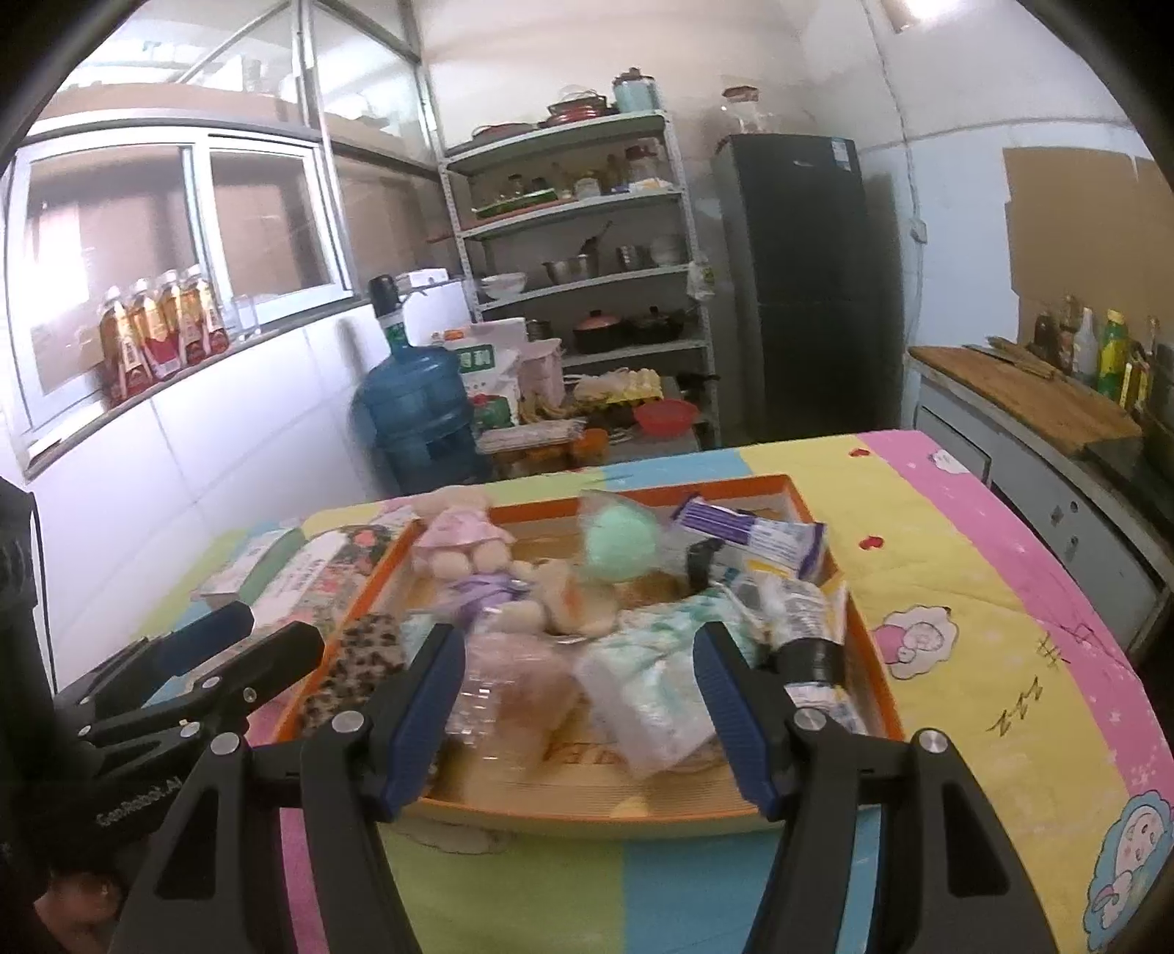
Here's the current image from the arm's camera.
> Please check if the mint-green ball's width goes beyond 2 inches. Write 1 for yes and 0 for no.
0
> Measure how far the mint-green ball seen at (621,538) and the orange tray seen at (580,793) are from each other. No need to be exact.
~5 inches
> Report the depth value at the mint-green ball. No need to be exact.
~9 inches
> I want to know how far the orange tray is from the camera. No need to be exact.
~7 inches
